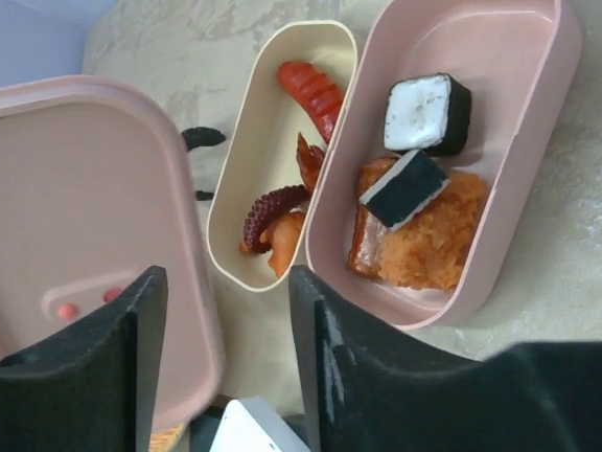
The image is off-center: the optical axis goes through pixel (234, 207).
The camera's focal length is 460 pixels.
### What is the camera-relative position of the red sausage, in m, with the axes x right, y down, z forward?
(0.055, -0.079, 0.311)

